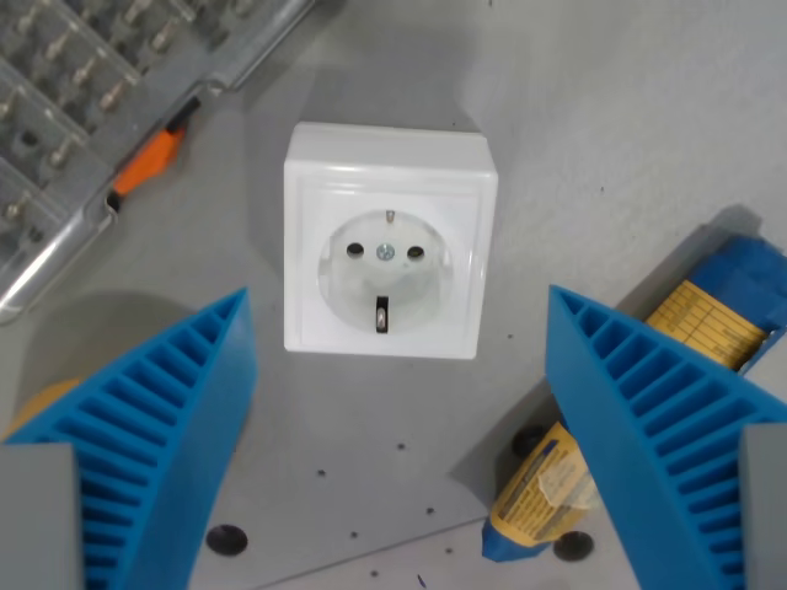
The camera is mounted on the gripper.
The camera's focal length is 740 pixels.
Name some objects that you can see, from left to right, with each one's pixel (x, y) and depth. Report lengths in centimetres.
1. yellow round object: [47, 397]; 28.0 cm
2. clear plastic organizer case: [84, 84]; 22.1 cm
3. white power socket: [387, 231]; 22.8 cm

